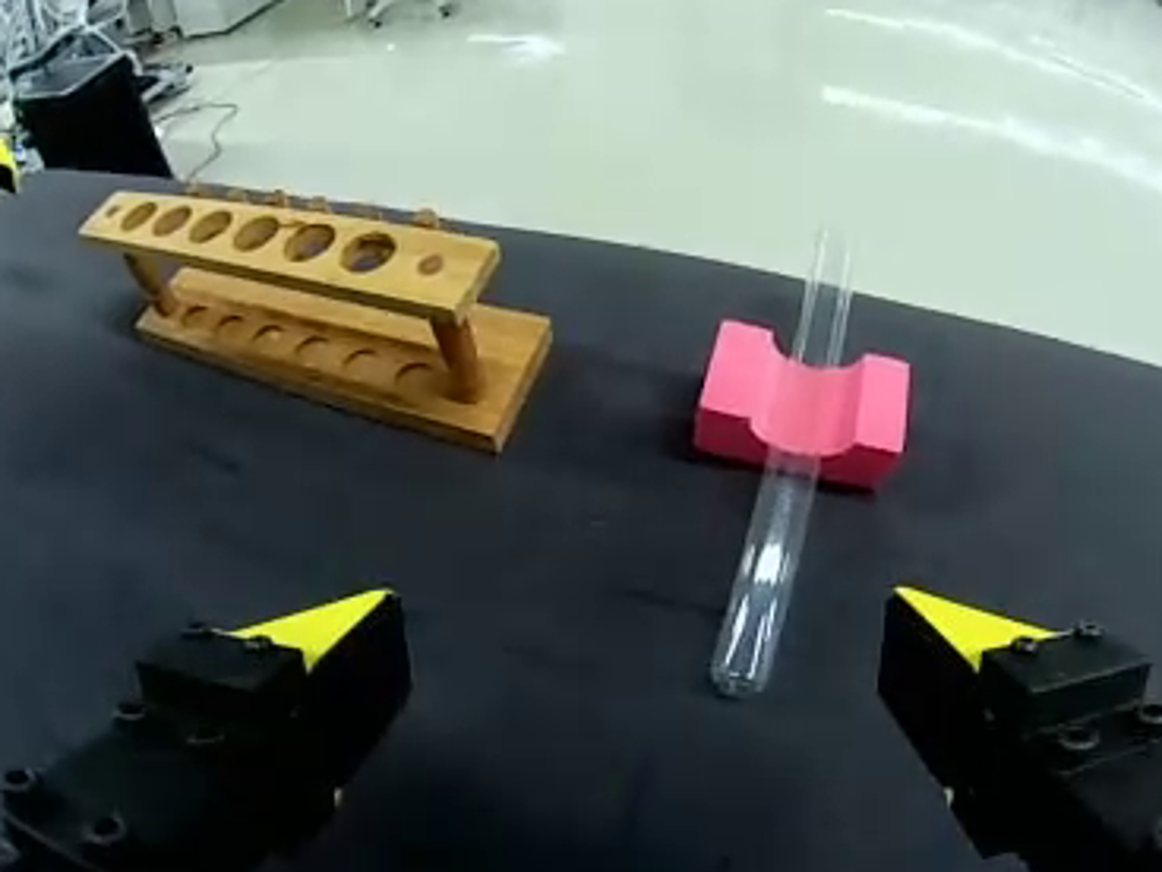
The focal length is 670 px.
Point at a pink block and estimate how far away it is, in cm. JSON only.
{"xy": [841, 418], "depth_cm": 25.5}
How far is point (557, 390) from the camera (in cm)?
29.2
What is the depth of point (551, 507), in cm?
25.5
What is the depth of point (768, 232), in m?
1.65
